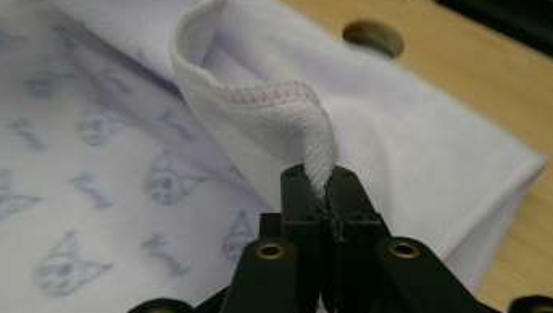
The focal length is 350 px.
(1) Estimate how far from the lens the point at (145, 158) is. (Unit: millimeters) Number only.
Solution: 194
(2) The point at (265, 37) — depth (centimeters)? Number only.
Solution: 22.5
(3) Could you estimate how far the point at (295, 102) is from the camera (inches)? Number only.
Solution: 4.2
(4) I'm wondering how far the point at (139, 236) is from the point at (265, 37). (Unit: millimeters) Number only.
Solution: 140
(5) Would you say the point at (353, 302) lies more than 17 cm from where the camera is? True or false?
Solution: false
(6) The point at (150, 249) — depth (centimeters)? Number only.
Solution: 16.8
